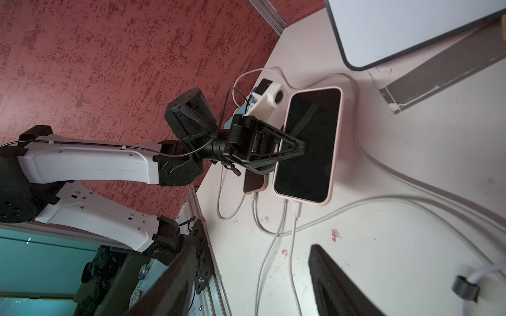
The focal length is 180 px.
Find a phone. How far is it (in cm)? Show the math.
Pixel: (315, 166)
Edges: (299, 202), (320, 87)
Size in the image = sqrt((320 - 299)^2 + (202 - 87)^2) = 117 px
Real size ≈ 15.0 cm
Distance from the camera = focal length * real size / size in the image = 180 * 15.0 / 117 = 23.1 cm
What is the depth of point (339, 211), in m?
0.254
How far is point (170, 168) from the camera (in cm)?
30.2
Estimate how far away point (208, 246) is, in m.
0.491
